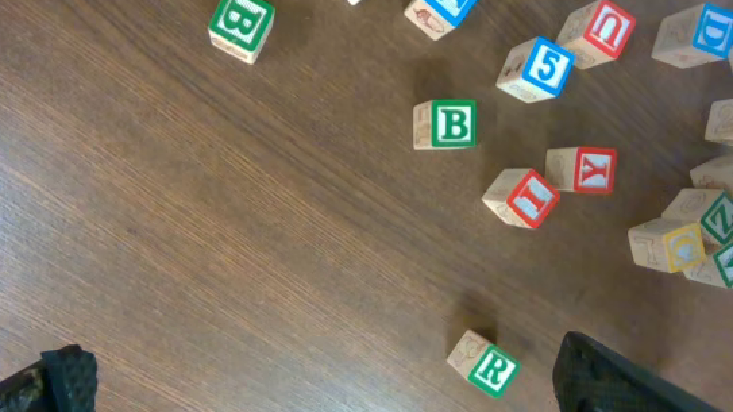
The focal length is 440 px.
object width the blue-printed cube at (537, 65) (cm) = 4.2
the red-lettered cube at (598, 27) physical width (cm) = 4.2
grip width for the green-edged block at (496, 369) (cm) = 2.8
